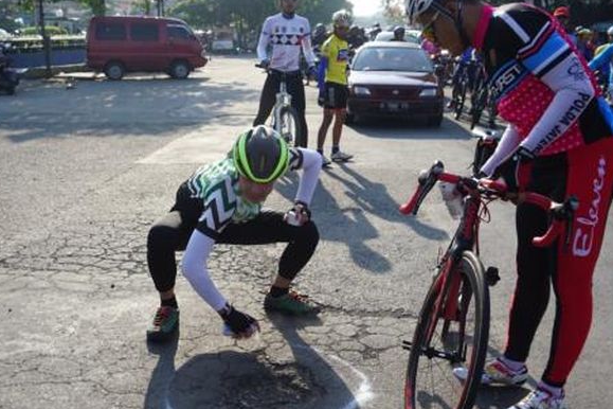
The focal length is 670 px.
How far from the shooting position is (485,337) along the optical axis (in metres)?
2.59

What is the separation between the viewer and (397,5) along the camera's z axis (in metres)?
52.7

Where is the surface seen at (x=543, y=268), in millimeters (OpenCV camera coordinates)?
(1101, 299, 3170)

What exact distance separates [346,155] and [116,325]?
226 inches

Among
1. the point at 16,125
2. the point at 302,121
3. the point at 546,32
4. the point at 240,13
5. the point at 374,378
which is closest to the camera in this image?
the point at 546,32

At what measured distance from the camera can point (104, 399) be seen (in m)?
3.22

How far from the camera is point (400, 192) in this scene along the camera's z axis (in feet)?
24.6

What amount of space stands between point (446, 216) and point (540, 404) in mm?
3541

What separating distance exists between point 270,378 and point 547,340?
1.71 metres

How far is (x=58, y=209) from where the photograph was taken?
6.50 m

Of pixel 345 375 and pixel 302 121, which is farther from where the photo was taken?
pixel 302 121

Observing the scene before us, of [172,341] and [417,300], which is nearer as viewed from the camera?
[172,341]

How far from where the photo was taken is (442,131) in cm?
1211

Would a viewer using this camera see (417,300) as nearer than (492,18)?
No

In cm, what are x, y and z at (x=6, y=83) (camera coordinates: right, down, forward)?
(-811, -329, 1782)

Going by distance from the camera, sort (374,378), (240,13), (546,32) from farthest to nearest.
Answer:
1. (240,13)
2. (374,378)
3. (546,32)

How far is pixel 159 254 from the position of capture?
378 cm

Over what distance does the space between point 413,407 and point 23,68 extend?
83.2ft

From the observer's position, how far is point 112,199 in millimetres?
6867

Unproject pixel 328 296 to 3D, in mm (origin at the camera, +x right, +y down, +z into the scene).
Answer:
(151, 626, 4575)

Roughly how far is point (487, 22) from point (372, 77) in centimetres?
979

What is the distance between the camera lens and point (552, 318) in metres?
4.32

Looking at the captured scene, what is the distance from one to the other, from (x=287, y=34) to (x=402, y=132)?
384 centimetres
